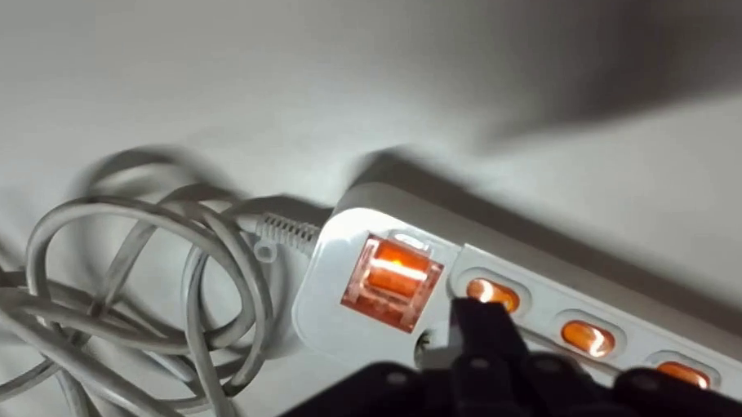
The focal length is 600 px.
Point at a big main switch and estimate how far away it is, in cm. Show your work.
Pixel: (392, 283)
Edges: (355, 266), (428, 297)
Size in pixels = √((428 − 355)² + (297 − 266)²) = 79 px
True size ≈ 3.2 cm
Distance from the camera = focal length × true size / size in pixels = 600 × 3.2 / 79 = 24.3 cm
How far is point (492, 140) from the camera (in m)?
0.25
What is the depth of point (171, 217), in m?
0.26
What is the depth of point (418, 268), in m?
0.24
